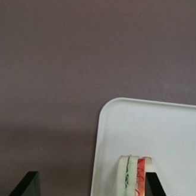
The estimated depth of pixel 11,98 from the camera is 14.8 inches.
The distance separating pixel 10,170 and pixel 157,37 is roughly 12.3 inches.
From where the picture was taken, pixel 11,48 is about 15.0 inches away.
